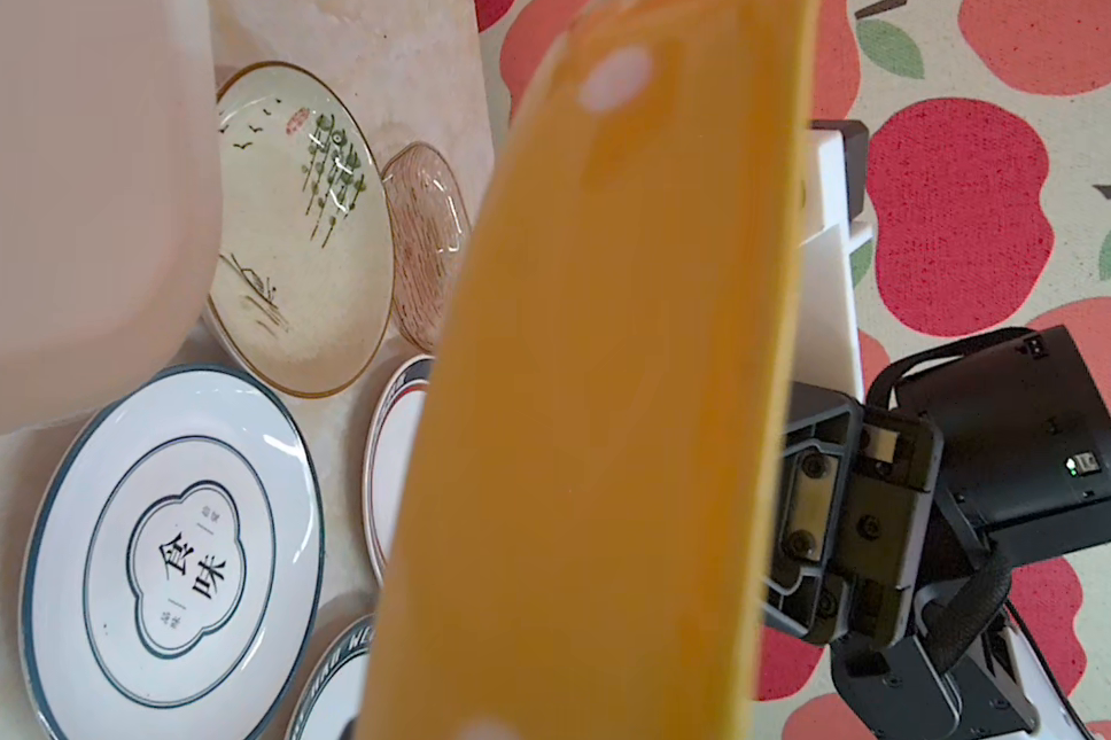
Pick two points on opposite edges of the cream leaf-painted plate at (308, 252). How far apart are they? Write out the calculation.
Physical size ≈ 17.9 cm
Edges: (297, 395), (311, 75)
Size in pixels = √((311 − 297)² + (395 − 75)²) = 320 px
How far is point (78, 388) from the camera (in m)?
0.143
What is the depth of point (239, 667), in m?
0.407
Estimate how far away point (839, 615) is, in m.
0.225
